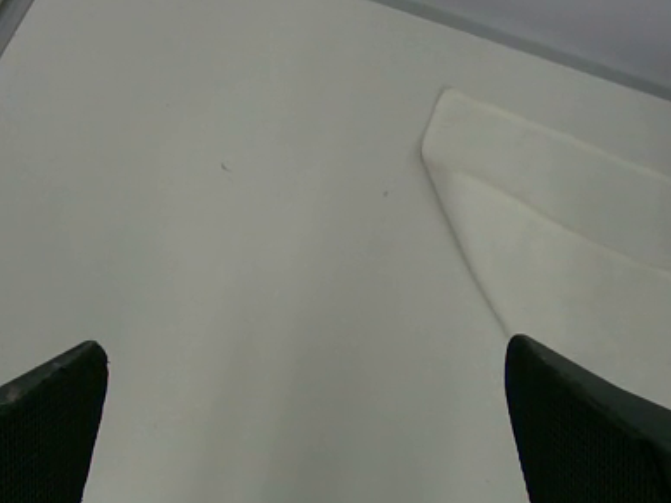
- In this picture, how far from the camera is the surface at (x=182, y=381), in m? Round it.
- The depth is 0.45 meters.
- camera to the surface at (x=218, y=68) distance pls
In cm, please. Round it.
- The camera is 57 centimeters from the surface at (x=218, y=68).
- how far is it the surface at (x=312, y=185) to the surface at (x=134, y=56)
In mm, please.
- It comes to 186 millimeters.
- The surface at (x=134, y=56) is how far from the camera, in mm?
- I'd say 558 millimeters.
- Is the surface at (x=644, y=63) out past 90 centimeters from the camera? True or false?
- False.
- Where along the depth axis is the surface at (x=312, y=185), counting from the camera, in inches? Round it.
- Roughly 21 inches from the viewpoint.
